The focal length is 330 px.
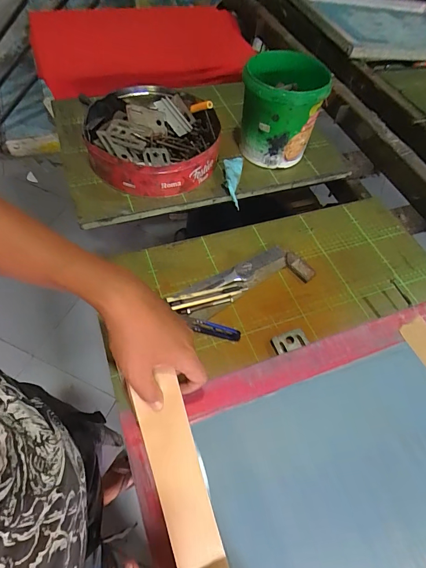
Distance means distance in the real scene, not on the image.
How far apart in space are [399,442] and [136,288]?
1.180ft

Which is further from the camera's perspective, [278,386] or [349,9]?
[349,9]

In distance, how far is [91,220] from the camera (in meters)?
0.592

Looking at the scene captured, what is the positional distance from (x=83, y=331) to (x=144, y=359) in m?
1.210

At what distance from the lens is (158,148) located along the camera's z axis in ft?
2.088

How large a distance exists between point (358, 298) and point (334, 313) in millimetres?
57

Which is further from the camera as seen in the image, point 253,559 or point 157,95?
point 157,95

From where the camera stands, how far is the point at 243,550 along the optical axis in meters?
0.342

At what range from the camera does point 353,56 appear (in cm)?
91.0

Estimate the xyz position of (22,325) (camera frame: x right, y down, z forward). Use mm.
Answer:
(-782, 172, 1357)

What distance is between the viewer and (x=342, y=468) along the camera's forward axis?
0.379 meters

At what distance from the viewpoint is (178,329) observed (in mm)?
320

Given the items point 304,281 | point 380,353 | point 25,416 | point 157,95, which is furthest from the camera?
point 157,95

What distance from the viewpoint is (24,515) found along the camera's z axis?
0.235 m

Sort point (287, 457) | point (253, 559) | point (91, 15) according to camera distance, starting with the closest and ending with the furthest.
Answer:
point (253, 559)
point (287, 457)
point (91, 15)

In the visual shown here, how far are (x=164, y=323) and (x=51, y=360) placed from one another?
1294 millimetres

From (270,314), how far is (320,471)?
220 millimetres

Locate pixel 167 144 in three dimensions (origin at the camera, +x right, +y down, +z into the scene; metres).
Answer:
(-0.092, -0.284, 0.671)

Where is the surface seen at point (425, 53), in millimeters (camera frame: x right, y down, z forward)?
(648, -703, 1006)

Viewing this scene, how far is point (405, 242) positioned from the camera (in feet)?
2.050

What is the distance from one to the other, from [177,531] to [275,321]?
11.62 inches

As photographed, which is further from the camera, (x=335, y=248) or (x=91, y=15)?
(x=91, y=15)

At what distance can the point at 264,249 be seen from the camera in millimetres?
585
